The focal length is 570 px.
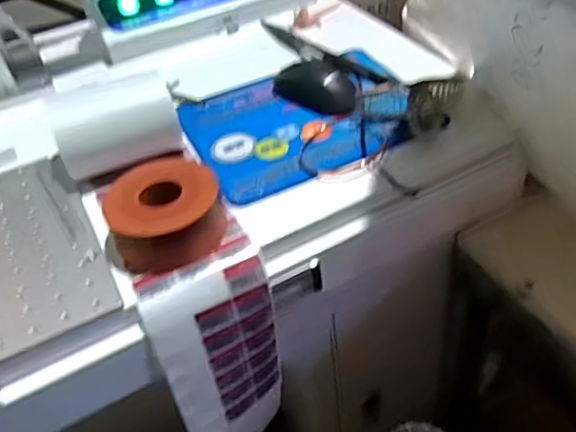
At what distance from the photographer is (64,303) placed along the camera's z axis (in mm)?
478

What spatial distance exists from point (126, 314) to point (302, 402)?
48.8 centimetres

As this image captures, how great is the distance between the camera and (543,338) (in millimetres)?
593

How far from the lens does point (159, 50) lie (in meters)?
0.799

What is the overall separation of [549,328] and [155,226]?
39.9 centimetres

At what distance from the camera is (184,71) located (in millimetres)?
740

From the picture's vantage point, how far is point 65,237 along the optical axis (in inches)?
21.00

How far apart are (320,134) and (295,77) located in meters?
0.105

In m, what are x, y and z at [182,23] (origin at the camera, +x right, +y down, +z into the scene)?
(-0.146, -0.268, 0.803)

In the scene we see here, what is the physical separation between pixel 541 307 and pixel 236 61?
477 mm

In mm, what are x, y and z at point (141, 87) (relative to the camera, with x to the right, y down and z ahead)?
(-151, -133, 599)

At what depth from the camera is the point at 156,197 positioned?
0.499m

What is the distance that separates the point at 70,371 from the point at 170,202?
6.25 inches

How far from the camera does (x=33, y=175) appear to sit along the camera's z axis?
23.80 inches

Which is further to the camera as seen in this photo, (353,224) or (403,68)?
(403,68)

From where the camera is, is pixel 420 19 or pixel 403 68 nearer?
pixel 403 68

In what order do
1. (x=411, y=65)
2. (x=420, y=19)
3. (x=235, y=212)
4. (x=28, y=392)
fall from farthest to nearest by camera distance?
(x=420, y=19)
(x=411, y=65)
(x=235, y=212)
(x=28, y=392)

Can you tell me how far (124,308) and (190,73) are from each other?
1.211ft

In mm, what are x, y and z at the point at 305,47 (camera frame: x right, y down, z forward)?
(23, -222, 748)

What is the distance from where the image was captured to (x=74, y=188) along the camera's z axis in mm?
577

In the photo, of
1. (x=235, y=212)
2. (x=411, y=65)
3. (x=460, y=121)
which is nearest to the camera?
(x=235, y=212)

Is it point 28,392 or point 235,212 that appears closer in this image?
point 28,392

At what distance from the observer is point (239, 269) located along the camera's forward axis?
1.636 ft
